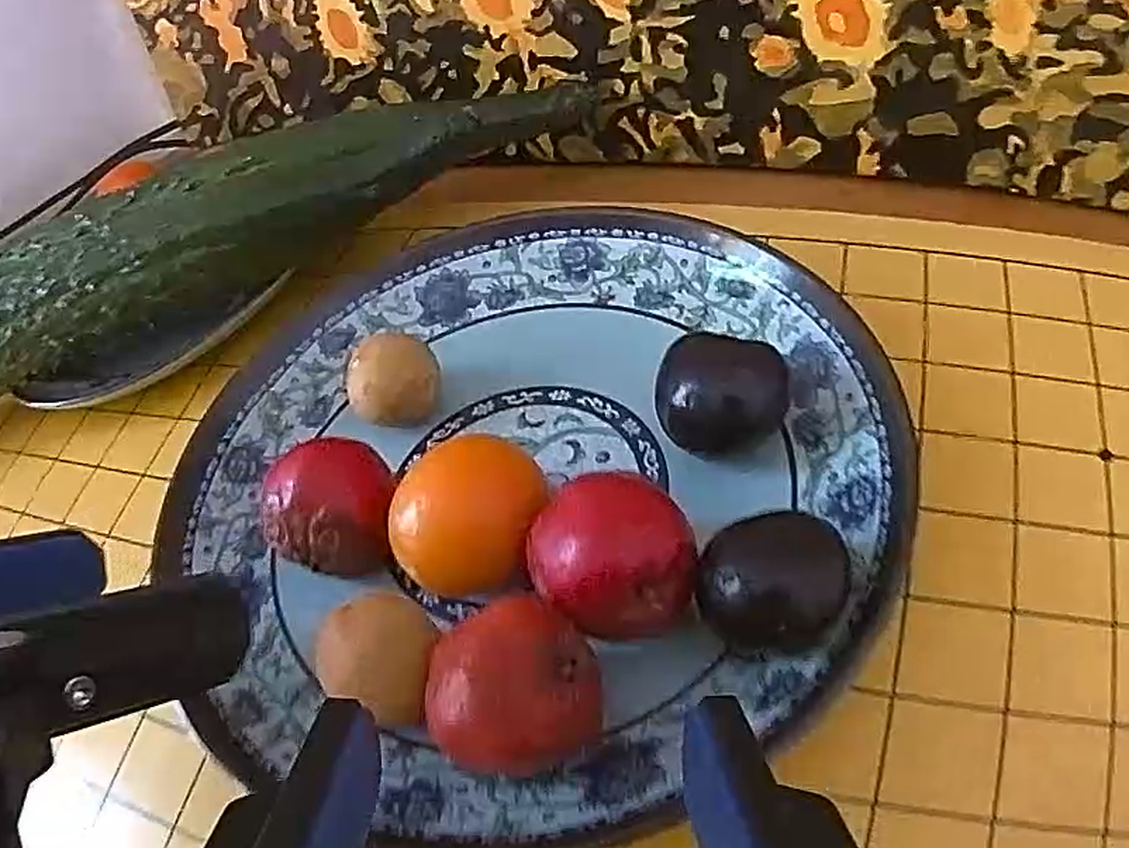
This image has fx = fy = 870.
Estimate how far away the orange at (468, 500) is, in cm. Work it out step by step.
Real span ≈ 3.4 cm
Edges: (438, 598), (490, 435)
Span in the image = √((490 - 438)² + (598 - 435)²) = 171 px
Depth = focal length · real span / span in the image = 870 · 3.4 / 171 = 17.3 cm
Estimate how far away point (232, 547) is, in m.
0.20
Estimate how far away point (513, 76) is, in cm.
27.1
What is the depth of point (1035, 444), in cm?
18.0
